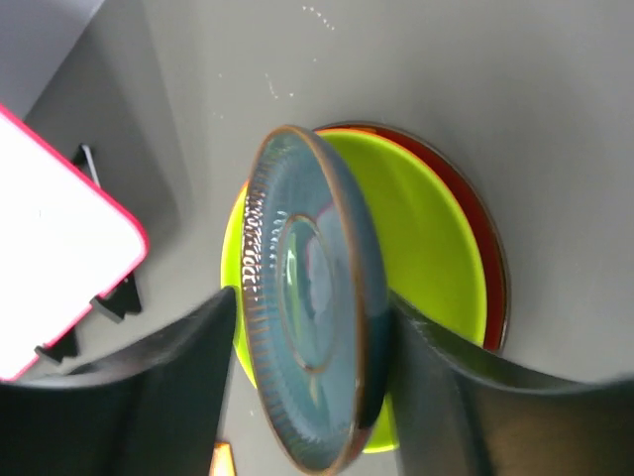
Question: how far ahead of the gripper tips is the dark teal plate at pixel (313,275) along its axis
Answer: 0.5 in or so.

Question: How big is the sideways gap from the hand to the dark teal plate, and which way?
Answer: Should be 0.1 in to the right.

